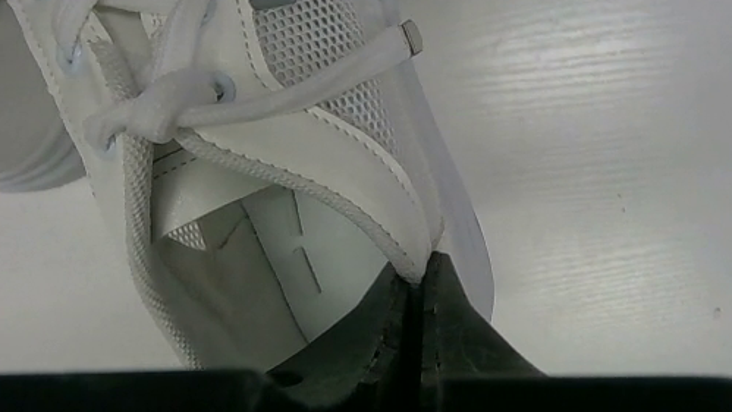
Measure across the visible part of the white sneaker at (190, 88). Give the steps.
Physical size ≈ 7.9 cm
Edge pixels: (68, 127), (400, 22)
Size in the image = √((400 - 68)² + (127 - 22)²) = 348 px
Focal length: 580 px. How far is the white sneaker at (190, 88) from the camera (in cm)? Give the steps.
Depth = focal length × physical size / size in the image = 580 × 7.9 / 348 = 13.2 cm
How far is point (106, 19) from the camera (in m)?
0.124
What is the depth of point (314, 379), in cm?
7.3
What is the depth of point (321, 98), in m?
0.124
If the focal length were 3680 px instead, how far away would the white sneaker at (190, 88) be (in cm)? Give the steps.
Depth = focal length × physical size / size in the image = 3680 × 7.9 / 348 = 83.5 cm
